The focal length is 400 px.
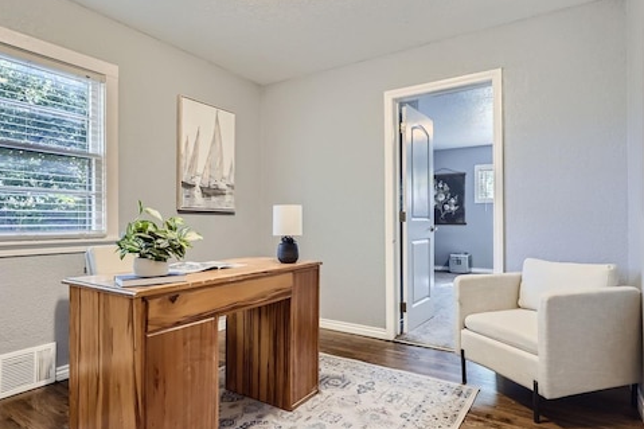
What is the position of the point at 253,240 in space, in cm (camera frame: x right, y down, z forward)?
(-76, 28, 430)

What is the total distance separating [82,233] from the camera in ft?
8.76

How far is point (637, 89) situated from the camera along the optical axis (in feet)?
7.63

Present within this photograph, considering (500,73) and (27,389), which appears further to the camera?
(500,73)

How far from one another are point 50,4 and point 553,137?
3555 millimetres

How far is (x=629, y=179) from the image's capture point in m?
2.61

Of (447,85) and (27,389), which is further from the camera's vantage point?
(447,85)

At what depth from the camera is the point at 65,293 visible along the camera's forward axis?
2566 millimetres

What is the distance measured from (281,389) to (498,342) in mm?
1309

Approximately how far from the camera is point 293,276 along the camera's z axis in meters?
2.25

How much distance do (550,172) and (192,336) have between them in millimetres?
2672

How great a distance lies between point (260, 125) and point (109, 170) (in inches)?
74.7

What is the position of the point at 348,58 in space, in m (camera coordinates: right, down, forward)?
(0.24, -1.44, 3.70)

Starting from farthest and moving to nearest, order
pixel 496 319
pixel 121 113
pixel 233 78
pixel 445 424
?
pixel 233 78, pixel 121 113, pixel 496 319, pixel 445 424

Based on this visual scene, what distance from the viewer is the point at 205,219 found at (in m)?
3.70

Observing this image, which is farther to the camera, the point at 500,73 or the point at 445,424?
the point at 500,73

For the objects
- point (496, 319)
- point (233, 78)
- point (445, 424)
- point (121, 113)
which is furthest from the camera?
point (233, 78)

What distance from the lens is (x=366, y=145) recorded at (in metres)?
3.73

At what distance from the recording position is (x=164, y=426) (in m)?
1.47

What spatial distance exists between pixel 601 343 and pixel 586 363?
0.44 feet

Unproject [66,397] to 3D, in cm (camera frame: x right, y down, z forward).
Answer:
(-155, 111, 232)

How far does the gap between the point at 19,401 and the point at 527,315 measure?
3.13 m

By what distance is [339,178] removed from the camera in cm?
390
